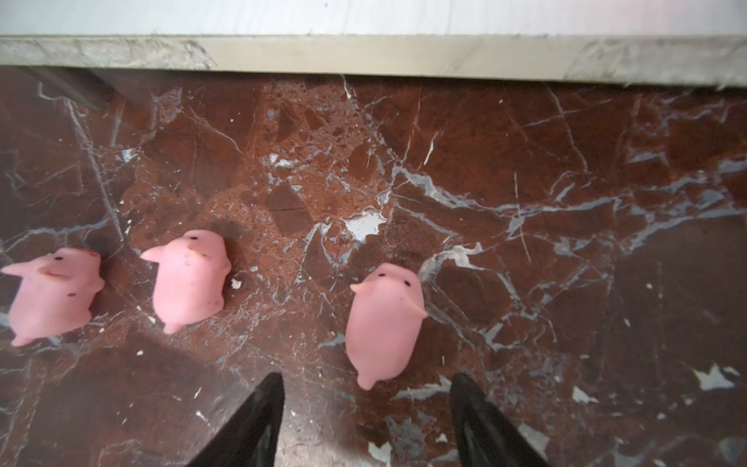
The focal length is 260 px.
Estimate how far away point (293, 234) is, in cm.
14.9
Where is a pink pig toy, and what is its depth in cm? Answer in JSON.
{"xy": [193, 261], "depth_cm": 12.9}
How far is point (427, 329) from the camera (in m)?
0.127
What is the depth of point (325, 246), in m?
0.145
